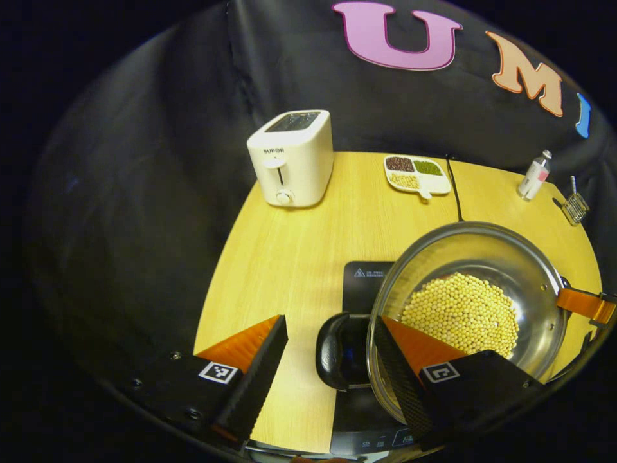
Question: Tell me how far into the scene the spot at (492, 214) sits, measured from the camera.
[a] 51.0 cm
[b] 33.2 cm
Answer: b

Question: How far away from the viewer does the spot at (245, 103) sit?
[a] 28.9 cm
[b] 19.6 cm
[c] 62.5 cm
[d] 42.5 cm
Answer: d

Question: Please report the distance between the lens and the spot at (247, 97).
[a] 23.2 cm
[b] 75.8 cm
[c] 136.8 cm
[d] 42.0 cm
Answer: d

